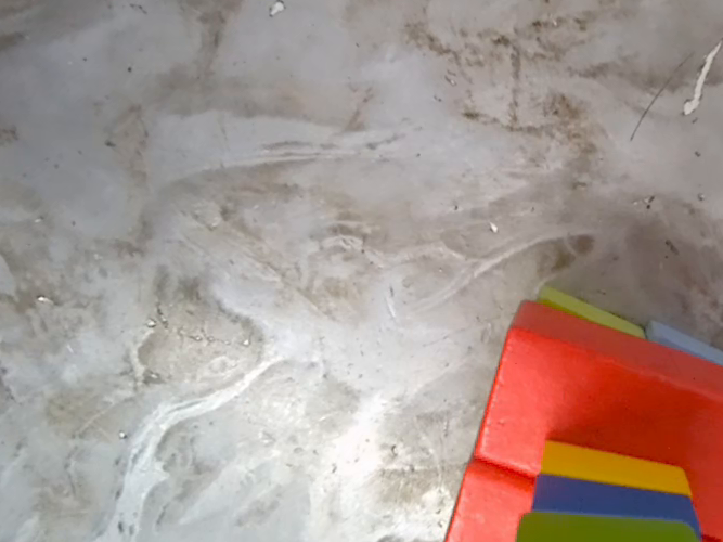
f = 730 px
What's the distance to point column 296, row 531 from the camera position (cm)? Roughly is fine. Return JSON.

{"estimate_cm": 22}

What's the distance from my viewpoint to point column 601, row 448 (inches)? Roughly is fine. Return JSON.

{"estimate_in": 6}

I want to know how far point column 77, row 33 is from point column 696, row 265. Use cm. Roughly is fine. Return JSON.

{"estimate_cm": 17}

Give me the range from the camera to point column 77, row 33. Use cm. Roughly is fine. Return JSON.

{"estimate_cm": 22}

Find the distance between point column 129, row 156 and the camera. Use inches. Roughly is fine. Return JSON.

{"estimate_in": 9}

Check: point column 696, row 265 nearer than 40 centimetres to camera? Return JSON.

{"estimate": true}

